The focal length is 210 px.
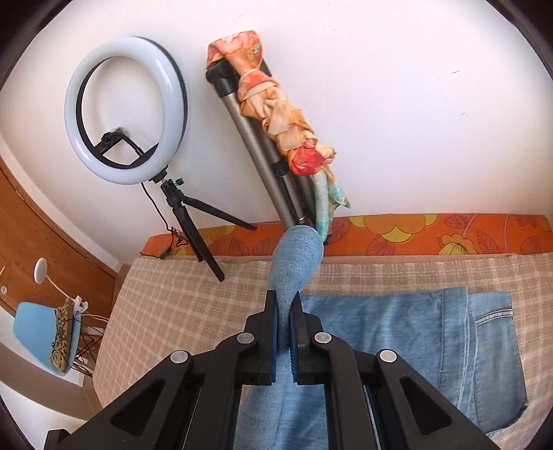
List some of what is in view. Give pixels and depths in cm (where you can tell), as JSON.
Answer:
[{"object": "beige checked cover", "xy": [194, 297], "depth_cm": 39.9}, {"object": "white ring light", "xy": [126, 110]}]

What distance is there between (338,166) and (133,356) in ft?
1.970

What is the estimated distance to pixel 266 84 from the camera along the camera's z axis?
156mm

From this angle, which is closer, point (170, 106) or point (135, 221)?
point (170, 106)

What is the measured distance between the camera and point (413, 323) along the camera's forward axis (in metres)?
0.186

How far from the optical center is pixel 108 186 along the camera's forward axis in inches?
18.29

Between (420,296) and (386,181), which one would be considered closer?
(420,296)

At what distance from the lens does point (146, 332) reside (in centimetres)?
40.3

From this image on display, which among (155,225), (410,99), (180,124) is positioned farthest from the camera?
(155,225)

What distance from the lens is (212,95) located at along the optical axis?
0.728ft

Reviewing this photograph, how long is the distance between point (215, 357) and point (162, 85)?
27.7 centimetres

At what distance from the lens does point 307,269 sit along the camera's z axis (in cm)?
12.4

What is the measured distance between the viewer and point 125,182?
28.0 centimetres

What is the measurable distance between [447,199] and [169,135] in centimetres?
41.6

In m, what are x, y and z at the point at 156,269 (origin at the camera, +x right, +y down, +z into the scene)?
(-0.347, 0.087, 0.531)

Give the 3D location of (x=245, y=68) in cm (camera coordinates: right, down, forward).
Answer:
(-3.1, -15.5, 14.8)

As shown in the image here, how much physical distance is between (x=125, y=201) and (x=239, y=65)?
574 mm

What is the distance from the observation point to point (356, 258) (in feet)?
1.019
